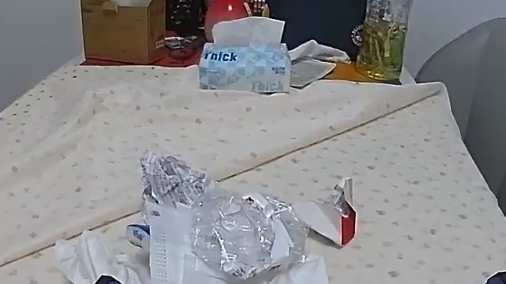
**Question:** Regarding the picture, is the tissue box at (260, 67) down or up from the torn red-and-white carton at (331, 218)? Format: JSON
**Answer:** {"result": "up"}

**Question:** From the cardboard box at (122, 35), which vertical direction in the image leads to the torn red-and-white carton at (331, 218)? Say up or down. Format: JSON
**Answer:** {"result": "down"}

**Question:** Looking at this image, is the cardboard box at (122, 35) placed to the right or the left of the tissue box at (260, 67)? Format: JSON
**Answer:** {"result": "left"}

